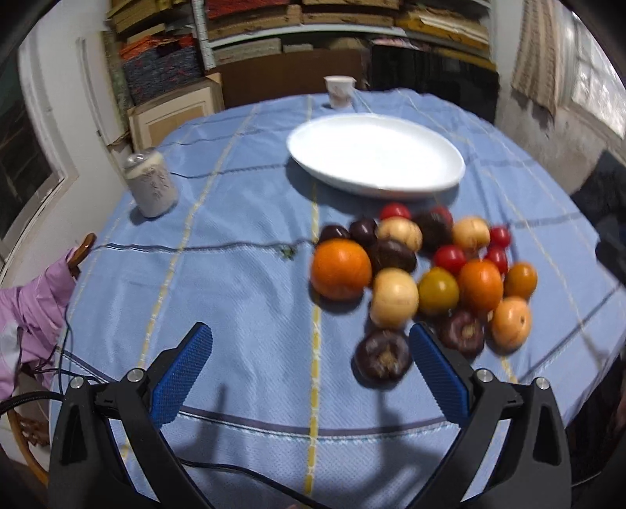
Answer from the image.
Q: How far off is pixel 227,300 from pixel 328,251?
[A] 2 centimetres
[B] 10 centimetres
[C] 5 centimetres
[D] 1 centimetre
A: B
Q: How far off is pixel 328,251 from whoever took this picture?
[A] 9 centimetres
[B] 17 centimetres
A: B
Q: What's the straight distance from pixel 489,141 over to pixel 288,233?
[A] 19 centimetres
[B] 52 centimetres
[C] 26 centimetres
[D] 37 centimetres
A: B
Q: How far away does pixel 124,237 sit from the point where this was shot?
[A] 81 centimetres
[B] 56 centimetres
[C] 39 centimetres
[D] 27 centimetres
A: D
Q: Say whether pixel 227,300 is located less than 9.1 centimetres from the camera that shot this.
[A] No
[B] Yes
A: A
